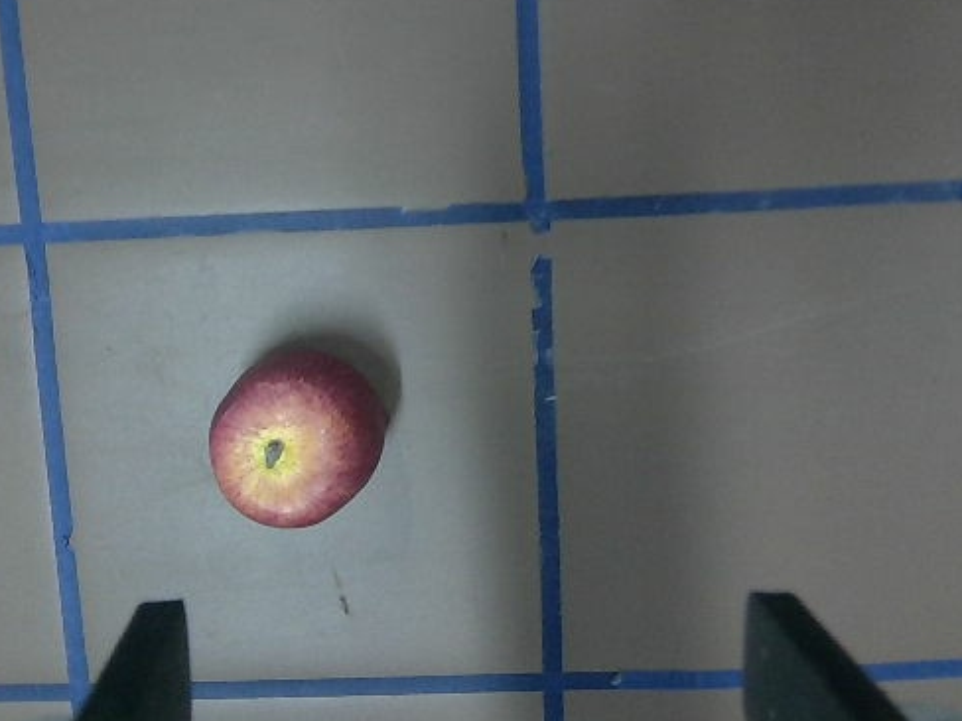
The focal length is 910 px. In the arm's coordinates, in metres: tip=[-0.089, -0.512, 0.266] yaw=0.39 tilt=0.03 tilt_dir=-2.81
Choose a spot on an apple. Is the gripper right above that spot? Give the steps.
Apple: pixel (298, 424)
Spot straight below the gripper: (438, 343)
Gap right in the image ≈ -0.061 m
Gap up in the image ≈ -0.024 m
Image right, in the arm's axes = (cos(yaw), sin(yaw)) = (cos(0.39), sin(0.39)) = (0.925, 0.380)
Image up, in the arm's axes = (-sin(yaw), cos(yaw)) = (-0.380, 0.925)
Move = gap right · image right + gap up · image up = -0.061 · (0.925, 0.380) + (-0.024) · (-0.380, 0.925) = (-0.047, -0.045) m
Goal = tip + move = (-0.089, -0.512) + (-0.047, -0.045) = (-0.136, -0.557) m
Distance to move = √((-0.047)² + (-0.045)²) = 0.065 m
Lined up (within 0.02 m)? 0.065 ≥ 0.02, so no
